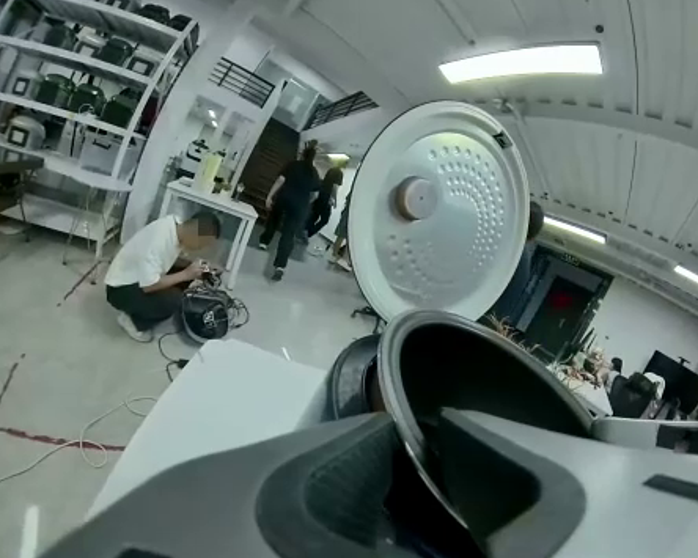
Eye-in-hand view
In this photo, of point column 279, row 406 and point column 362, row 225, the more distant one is point column 279, row 406.
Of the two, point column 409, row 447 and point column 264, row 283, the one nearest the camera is point column 409, row 447.
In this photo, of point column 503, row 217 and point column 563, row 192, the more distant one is point column 563, row 192.
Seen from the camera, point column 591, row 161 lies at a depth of 150 cm.
